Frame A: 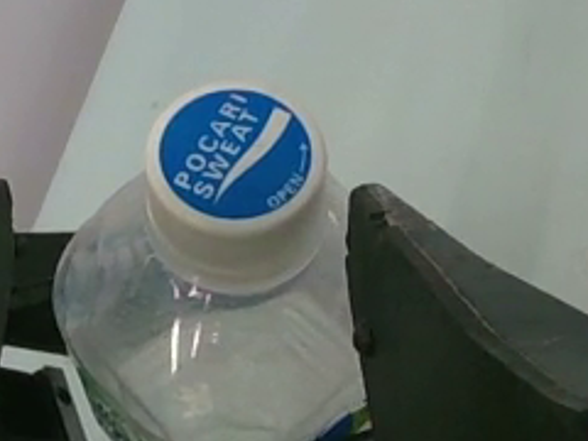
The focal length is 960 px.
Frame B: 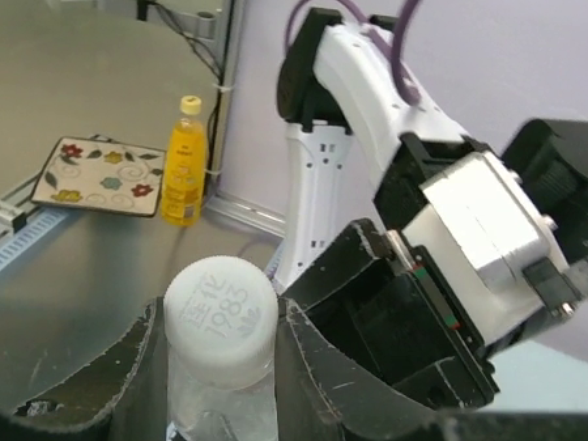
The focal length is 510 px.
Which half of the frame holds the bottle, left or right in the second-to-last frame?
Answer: Left
